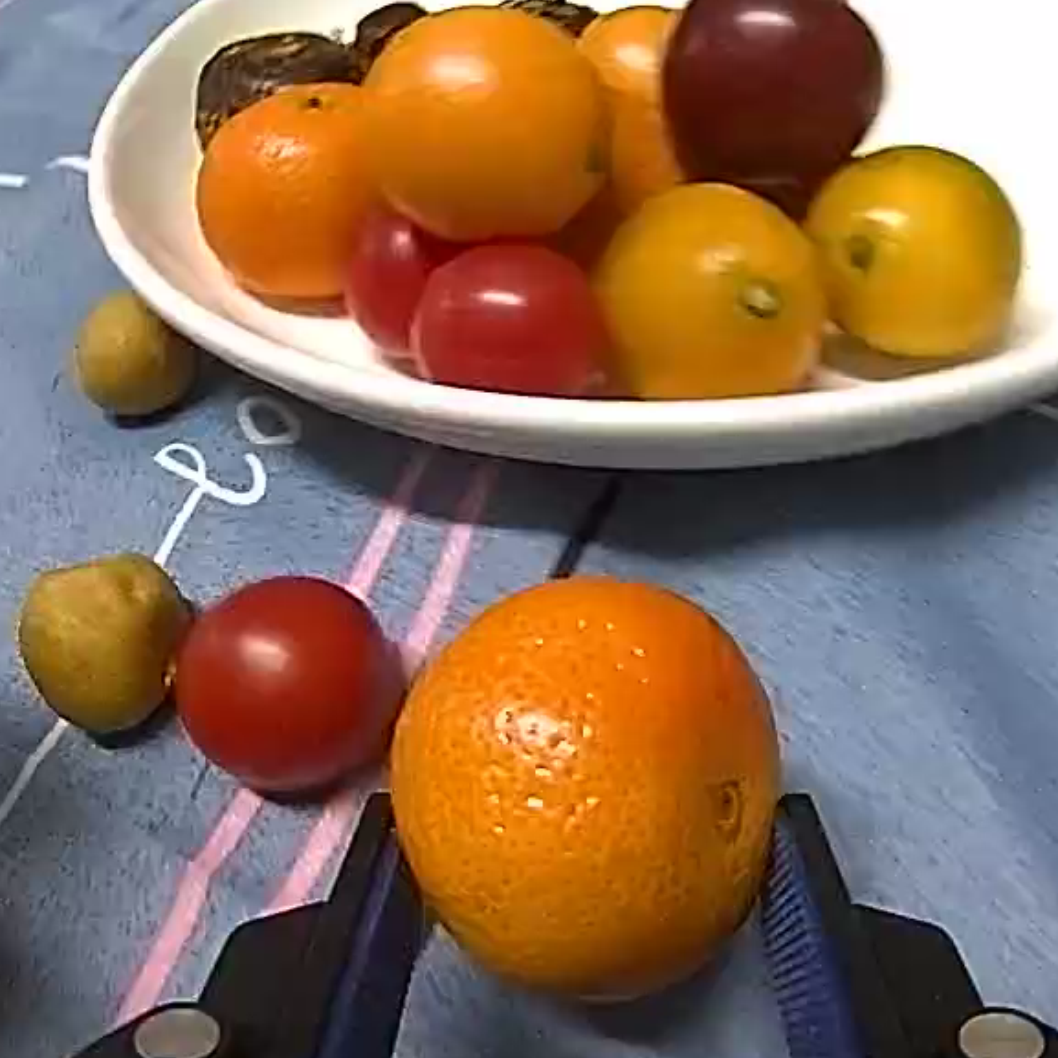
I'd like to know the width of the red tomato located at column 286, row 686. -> 3.0 cm
